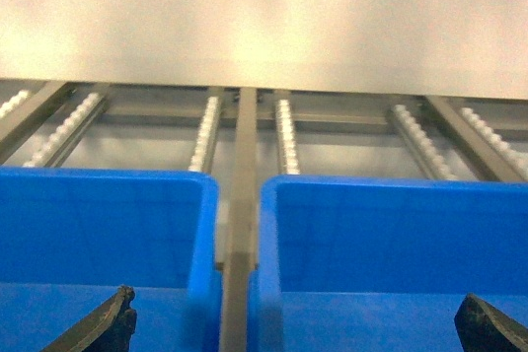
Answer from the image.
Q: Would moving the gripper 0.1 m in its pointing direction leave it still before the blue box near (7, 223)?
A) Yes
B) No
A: A
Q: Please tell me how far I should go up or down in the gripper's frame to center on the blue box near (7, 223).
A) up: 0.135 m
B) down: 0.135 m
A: B
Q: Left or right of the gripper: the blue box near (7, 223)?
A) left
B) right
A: A
